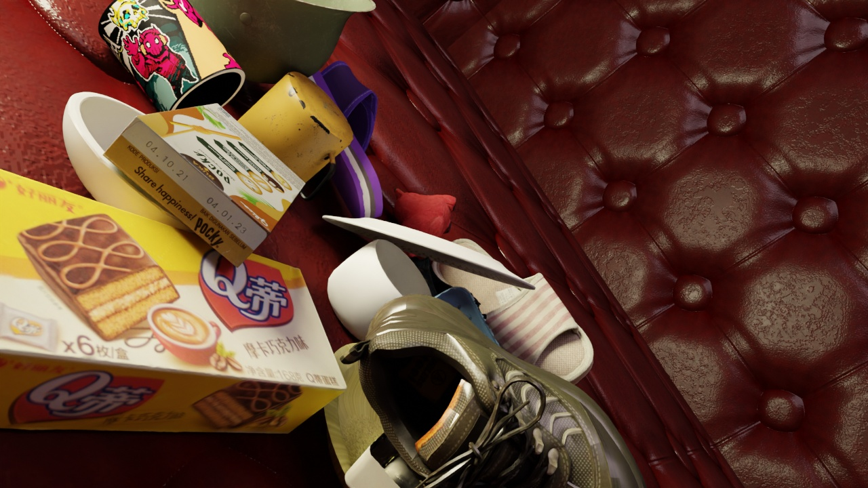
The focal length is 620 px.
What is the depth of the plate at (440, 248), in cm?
68.1
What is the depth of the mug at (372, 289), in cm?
63.3
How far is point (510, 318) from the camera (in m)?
0.801
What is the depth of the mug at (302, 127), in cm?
66.3
